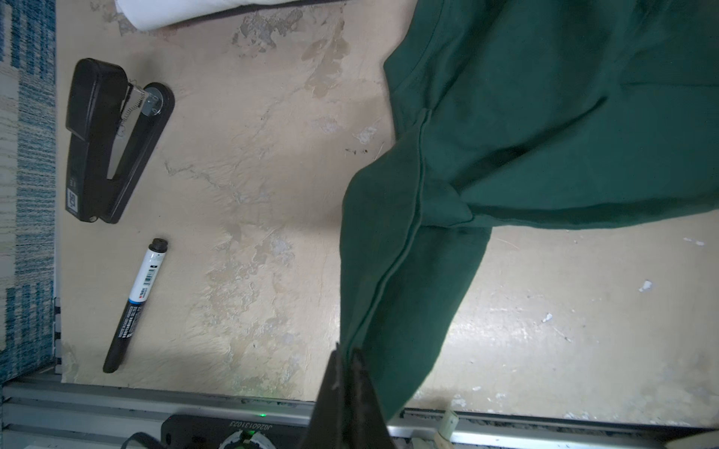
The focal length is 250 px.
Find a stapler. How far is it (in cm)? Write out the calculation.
Location: (105, 135)
Edges: (72, 214), (127, 79)
Span in pixels = √((127 - 72)² + (214 - 79)²) = 146 px
True span ≈ 13.9 cm
Distance from the camera = focal length × true span / span in pixels = 250 × 13.9 / 146 = 23.8 cm
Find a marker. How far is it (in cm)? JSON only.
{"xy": [135, 304], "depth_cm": 26.2}
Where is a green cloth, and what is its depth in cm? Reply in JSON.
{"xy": [545, 116], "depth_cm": 19.9}
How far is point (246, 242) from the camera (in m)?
0.260
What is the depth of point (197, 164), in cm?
26.9
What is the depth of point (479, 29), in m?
0.215
